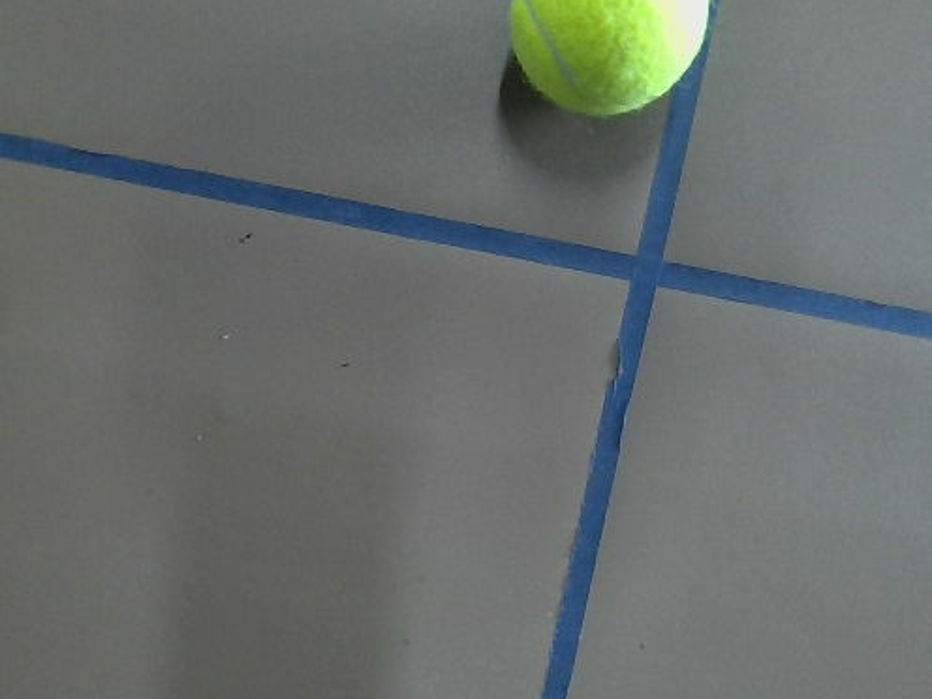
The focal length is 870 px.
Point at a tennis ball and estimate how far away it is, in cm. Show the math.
Pixel: (605, 32)
Edge pixels: (512, 39), (701, 39)
Size in the image = 701 − 512 = 189 px
Physical size ≈ 6.4 cm
Depth = focal length × physical size / size in the image = 870 × 6.4 / 189 = 29.5 cm
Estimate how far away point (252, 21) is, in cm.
34.7
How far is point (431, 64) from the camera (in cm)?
34.4
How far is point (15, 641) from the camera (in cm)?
36.3
